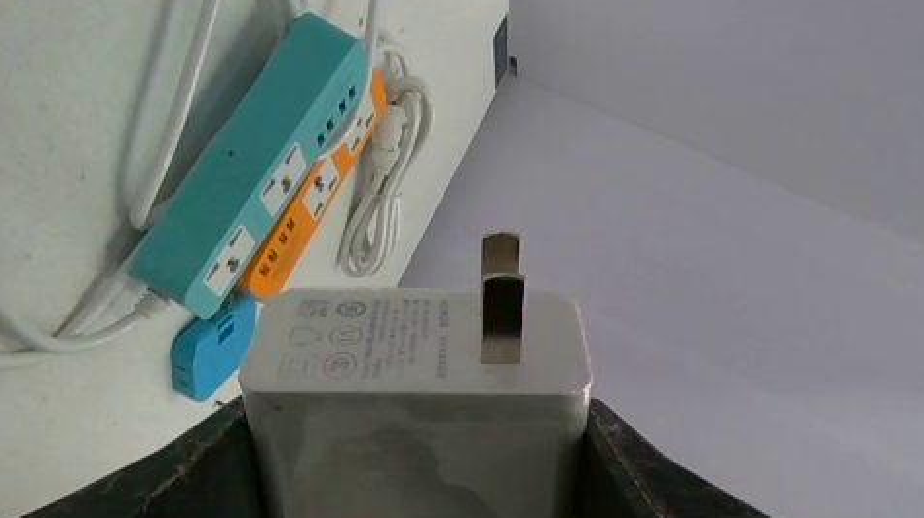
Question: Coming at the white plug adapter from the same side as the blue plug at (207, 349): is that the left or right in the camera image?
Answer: left

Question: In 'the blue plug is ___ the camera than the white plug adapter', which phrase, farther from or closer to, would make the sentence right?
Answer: farther from

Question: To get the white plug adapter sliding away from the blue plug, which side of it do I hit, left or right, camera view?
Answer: left

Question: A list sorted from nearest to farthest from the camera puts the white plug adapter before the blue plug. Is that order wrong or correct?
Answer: correct

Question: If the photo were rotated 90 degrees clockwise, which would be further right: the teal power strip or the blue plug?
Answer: the teal power strip

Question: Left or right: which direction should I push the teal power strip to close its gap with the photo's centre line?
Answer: right

